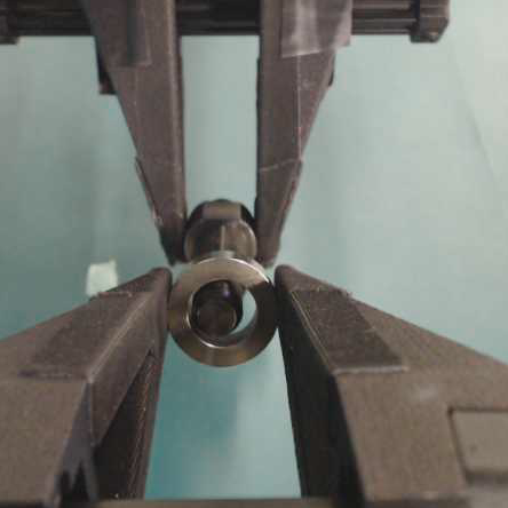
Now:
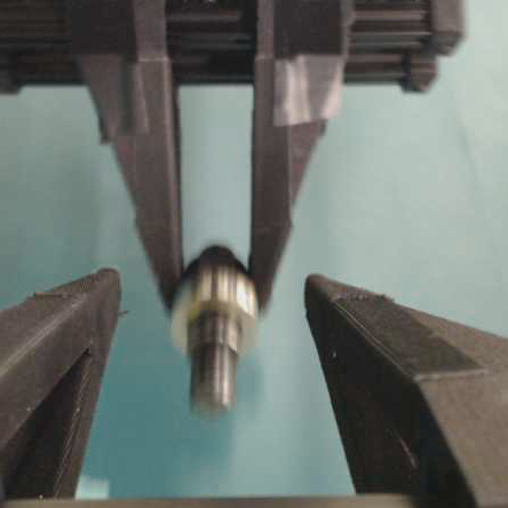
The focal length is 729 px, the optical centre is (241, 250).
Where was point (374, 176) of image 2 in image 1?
[383, 158]
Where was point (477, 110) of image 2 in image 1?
[487, 100]
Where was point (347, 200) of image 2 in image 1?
[354, 180]
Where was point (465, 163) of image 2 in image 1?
[474, 149]
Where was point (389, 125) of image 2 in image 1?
[398, 109]
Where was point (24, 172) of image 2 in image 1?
[22, 136]
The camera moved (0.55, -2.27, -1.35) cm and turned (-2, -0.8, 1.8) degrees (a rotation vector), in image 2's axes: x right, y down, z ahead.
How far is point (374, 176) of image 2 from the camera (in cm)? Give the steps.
Same point in image 1: (383, 158)
Lens distortion: small
Corrected for the turn = (383, 158) rotated by (2, 0.8, -1.8) degrees = (391, 127)
Parallax in y = 127 − 176 = -49 px
Pixels from centre = 127 − 250 = -123 px
Depth = (focal length × move down − pixels from centre × move ahead) / parallax = (729 × (-2.27) − (-123) × (-1.35)) / (-49) = (-1654.83 − 166.05) / (-49) = -1820.88 / (-49) = 37.2 cm
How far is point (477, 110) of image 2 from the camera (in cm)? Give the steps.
Same point in image 1: (487, 100)
Lens distortion: small
Corrected for the turn = (487, 100) rotated by (2, 0.8, -1.8) degrees = (495, 65)
Parallax in y = 65 − 110 = -45 px
Pixels from centre = 65 − 250 = -185 px
Depth = (focal length × move down − pixels from centre × move ahead) / parallax = (729 × (-2.27) − (-185) × (-1.35)) / (-45) = (-1654.83 − 249.75) / (-45) = -1904.58 / (-45) = 42.3 cm
